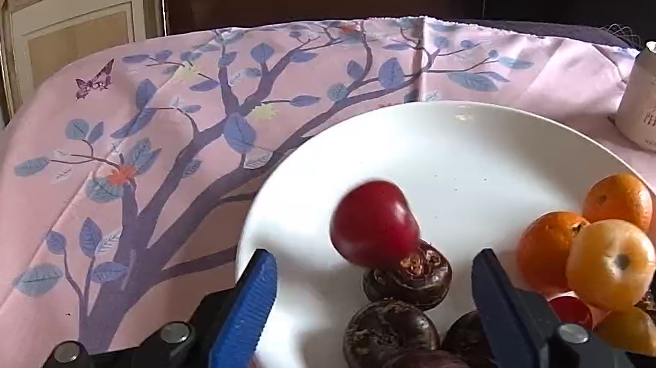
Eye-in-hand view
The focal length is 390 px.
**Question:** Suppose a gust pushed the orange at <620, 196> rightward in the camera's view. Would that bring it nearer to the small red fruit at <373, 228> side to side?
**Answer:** no

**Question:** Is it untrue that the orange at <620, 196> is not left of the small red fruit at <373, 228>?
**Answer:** no

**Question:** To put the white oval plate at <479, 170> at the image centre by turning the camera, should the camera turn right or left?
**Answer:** right

